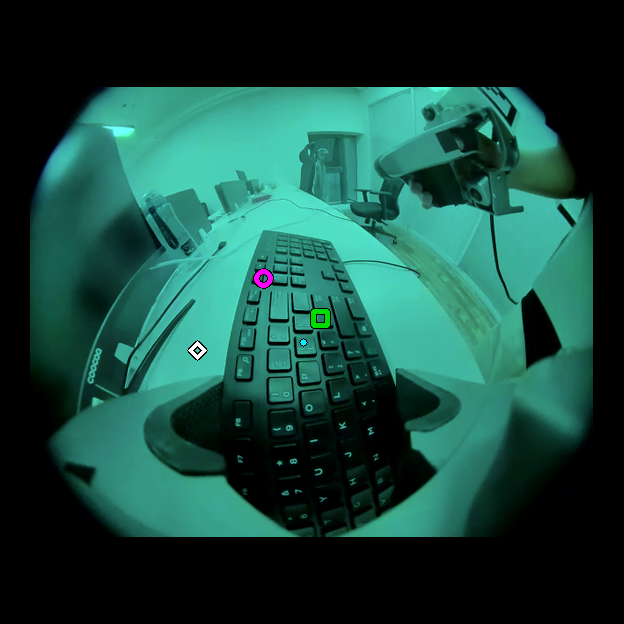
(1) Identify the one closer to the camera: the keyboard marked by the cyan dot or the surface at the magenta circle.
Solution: the keyboard marked by the cyan dot
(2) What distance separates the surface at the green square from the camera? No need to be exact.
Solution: about 10 centimeters
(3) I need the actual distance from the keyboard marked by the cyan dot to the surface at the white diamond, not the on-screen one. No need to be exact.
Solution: about 17 centimeters
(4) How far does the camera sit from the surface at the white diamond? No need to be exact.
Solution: about 15 centimeters
